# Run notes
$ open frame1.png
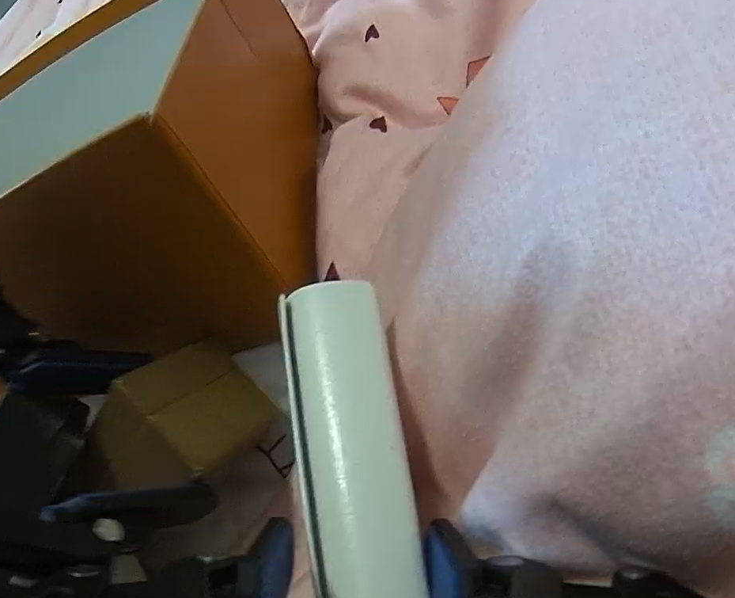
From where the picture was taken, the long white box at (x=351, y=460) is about 12.3cm away.
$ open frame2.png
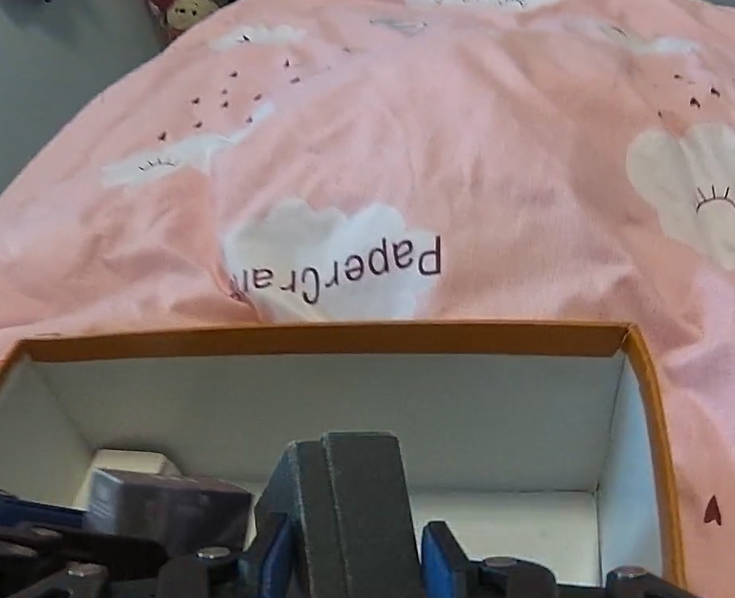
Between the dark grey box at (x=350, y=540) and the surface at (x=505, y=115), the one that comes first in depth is the dark grey box at (x=350, y=540).
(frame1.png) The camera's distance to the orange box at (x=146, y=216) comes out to 19.5cm.
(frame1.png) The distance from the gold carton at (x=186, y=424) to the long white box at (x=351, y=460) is 8.8cm.
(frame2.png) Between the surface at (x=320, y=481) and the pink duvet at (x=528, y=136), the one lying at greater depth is the pink duvet at (x=528, y=136).
